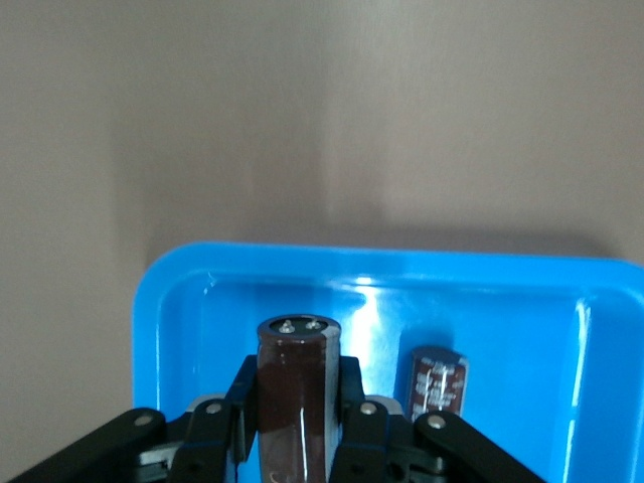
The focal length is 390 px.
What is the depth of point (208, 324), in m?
0.209
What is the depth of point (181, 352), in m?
0.200
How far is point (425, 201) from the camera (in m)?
0.207
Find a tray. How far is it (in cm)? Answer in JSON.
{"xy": [546, 329], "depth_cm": 21.5}
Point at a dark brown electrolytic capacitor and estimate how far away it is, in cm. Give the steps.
Position in the image: (298, 354)
Opposite edges: (258, 398), (336, 399)
Apparent size = sqrt((336 - 258)**2 + (399 - 398)**2) = 78 px
Real size ~ 2.7 cm
Depth = focal length * real size / apparent size = 390 * 2.7 / 78 = 13.5 cm
